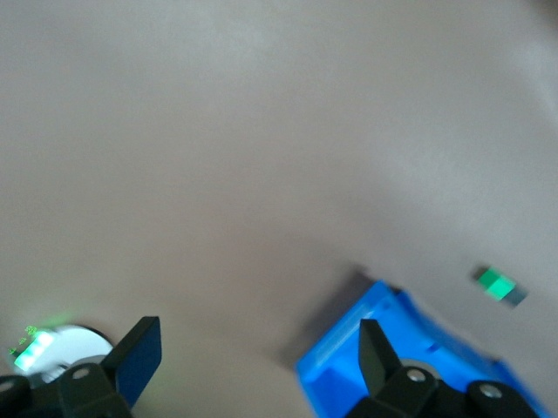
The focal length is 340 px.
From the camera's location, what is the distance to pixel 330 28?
0.506 metres

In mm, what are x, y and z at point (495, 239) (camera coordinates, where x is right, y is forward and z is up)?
(380, 595, -48)

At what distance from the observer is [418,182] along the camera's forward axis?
1.874 ft

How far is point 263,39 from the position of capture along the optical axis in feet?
1.682

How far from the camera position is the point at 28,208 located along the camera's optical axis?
1.951 feet

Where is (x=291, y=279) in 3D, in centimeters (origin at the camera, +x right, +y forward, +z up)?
(1.8, 61.7, -12.3)

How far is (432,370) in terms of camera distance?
61.8cm

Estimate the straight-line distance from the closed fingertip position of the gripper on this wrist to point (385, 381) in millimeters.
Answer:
69

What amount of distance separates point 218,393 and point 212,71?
0.619m

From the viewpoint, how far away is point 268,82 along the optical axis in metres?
0.530

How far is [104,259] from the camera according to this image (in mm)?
616

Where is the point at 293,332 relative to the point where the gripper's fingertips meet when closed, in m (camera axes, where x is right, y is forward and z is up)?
(0.033, 0.482, -0.167)

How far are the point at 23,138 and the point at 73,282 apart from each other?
0.880 ft

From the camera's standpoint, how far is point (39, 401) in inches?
3.94

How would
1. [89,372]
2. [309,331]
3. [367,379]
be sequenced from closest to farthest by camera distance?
[89,372], [367,379], [309,331]

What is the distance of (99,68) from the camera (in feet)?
1.737

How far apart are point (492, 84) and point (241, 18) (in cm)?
40.2

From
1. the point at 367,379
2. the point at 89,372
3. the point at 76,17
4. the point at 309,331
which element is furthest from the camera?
the point at 309,331

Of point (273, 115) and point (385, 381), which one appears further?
point (273, 115)

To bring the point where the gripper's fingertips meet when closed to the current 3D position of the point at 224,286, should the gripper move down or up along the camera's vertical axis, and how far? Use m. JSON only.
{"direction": "down", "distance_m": 0.075}

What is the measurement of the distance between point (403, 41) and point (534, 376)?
2.255 feet

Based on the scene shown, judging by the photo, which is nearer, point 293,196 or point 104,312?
point 293,196

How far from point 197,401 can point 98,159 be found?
20.54 inches

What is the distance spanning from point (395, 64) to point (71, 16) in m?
0.501

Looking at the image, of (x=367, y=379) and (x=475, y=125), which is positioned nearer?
(x=367, y=379)

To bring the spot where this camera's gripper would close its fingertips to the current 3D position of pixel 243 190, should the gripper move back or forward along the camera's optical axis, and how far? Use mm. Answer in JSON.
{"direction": "forward", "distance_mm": 413}

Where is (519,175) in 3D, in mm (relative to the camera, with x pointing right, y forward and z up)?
(401, 564, 63)
